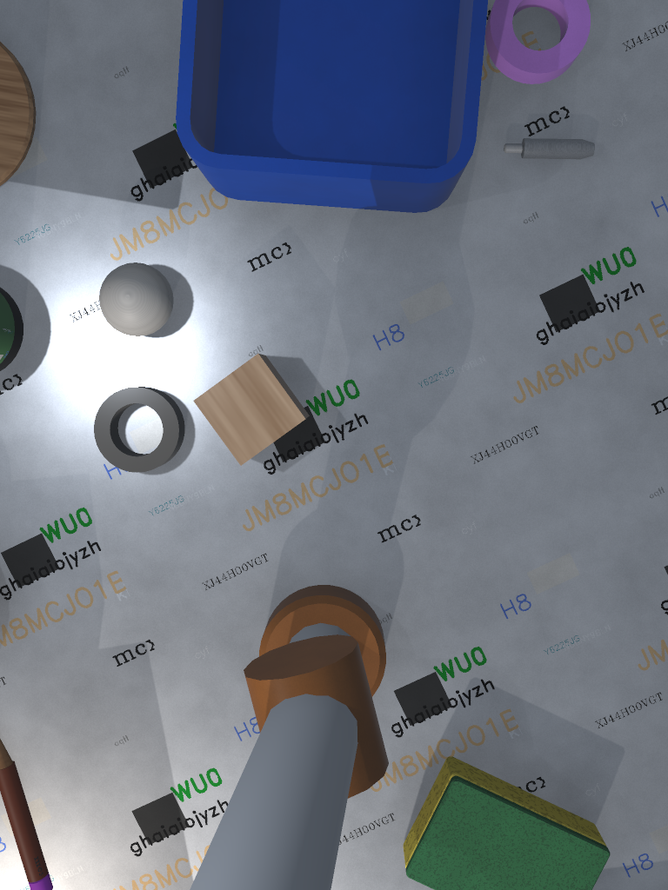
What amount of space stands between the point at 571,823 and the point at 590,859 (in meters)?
0.02

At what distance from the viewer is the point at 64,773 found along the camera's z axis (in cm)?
57.6

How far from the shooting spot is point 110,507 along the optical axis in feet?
1.84

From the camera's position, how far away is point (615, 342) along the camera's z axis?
549 mm

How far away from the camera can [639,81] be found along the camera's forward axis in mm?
537

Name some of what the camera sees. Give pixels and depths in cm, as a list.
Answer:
- cube (251, 408): 51.0 cm

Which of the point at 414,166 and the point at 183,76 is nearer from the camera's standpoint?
the point at 183,76

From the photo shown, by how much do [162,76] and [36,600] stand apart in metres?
0.33

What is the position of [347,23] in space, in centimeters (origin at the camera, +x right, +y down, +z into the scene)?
(0.8, -25.0, 53.5)

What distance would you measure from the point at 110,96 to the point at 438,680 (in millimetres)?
410

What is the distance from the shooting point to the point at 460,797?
536mm

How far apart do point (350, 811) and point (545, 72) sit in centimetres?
46.4

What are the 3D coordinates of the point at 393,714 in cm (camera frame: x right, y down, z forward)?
(3.8, 17.0, 56.8)

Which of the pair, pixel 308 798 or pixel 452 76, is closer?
pixel 308 798

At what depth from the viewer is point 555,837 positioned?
0.54 m

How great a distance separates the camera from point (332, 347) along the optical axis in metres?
0.55

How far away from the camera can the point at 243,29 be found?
536mm

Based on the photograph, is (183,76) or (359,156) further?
(359,156)
